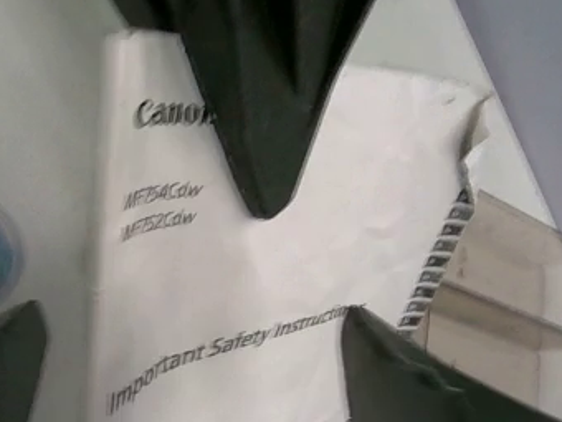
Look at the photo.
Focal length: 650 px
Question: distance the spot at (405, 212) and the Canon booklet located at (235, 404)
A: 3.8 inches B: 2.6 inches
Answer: A

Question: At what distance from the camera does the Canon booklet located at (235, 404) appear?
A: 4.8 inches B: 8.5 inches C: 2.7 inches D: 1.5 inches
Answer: B

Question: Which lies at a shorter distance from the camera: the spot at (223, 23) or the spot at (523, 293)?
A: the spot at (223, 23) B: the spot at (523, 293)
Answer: A

